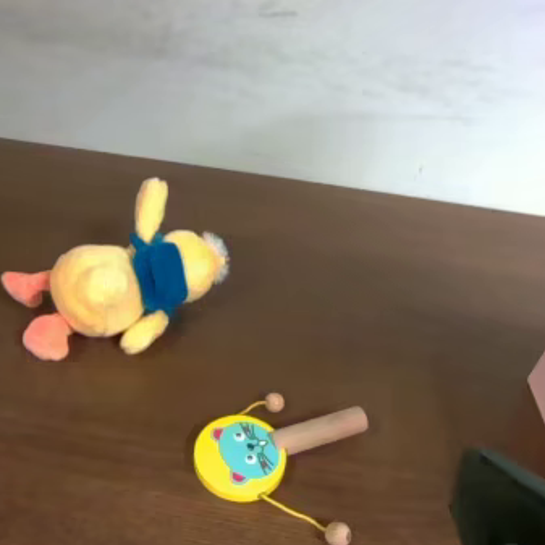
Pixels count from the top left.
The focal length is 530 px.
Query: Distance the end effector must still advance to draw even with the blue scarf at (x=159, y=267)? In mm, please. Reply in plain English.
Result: The approach-axis offset between the TCP and the blue scarf at (x=159, y=267) is 248 millimetres.
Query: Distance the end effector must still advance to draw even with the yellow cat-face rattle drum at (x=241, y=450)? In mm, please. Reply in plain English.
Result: The approach-axis offset between the TCP and the yellow cat-face rattle drum at (x=241, y=450) is 146 millimetres.
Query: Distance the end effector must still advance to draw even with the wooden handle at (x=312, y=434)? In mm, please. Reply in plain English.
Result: The approach-axis offset between the TCP and the wooden handle at (x=312, y=434) is 160 millimetres.
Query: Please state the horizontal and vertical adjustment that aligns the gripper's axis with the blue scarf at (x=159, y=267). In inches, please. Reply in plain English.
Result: The alignment correction needed for the blue scarf at (x=159, y=267) in the end effector's frame is 1.3 inches to the left and 2.6 inches down.
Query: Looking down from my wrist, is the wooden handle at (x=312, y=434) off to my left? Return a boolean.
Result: False
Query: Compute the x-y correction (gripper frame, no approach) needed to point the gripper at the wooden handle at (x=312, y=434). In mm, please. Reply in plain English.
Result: Aligning the claw with the wooden handle at (x=312, y=434) in the tool frame takes 59 millimetres to the right and 130 millimetres down.
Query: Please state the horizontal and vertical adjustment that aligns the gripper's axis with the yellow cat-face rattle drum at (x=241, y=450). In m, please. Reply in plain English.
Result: To center the yellow cat-face rattle drum at (x=241, y=450) on the tool axis, the gripper moves 0.018 metres to the right and 0.128 metres down.
